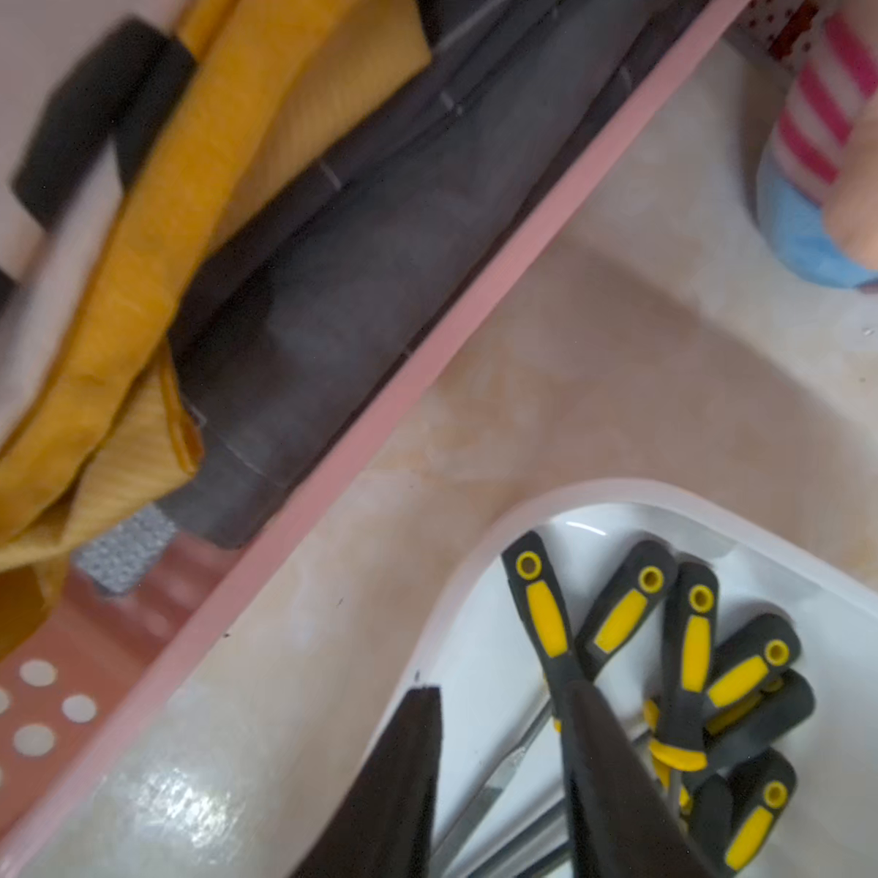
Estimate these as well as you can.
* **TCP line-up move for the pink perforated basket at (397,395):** left 2.0 cm, up 5.1 cm
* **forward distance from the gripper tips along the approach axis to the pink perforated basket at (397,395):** 2.6 cm
